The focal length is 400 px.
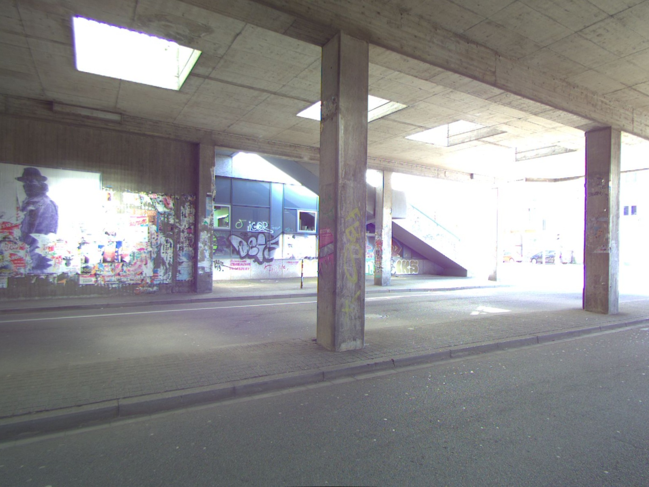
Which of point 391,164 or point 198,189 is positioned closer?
point 198,189

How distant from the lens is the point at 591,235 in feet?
29.5

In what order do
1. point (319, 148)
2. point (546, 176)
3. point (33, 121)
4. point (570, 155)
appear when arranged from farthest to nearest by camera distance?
point (546, 176)
point (570, 155)
point (33, 121)
point (319, 148)

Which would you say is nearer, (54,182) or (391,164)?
(54,182)

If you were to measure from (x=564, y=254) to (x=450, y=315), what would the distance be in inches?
1750

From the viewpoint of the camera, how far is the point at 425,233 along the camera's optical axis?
766 inches

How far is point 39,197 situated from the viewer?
1054cm

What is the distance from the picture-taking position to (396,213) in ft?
55.9

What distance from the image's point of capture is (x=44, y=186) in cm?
1061

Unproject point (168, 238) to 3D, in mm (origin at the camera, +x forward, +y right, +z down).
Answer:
(12066, -4656, -135)

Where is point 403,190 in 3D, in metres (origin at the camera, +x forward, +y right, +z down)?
(21.00, 4.18, -2.70)

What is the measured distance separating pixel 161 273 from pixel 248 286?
281cm

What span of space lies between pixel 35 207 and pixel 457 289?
43.0ft

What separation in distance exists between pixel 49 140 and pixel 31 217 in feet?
6.48

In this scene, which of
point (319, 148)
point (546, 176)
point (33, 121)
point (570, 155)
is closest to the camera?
point (319, 148)

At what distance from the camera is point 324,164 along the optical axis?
17.9 feet

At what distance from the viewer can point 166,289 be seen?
12066mm

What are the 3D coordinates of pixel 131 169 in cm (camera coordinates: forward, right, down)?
(1161, -552, -203)

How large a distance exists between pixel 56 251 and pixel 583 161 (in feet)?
43.9

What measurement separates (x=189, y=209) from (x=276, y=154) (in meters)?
3.60

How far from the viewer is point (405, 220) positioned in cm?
1879

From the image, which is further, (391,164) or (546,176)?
(546,176)

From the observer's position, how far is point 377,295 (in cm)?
1226
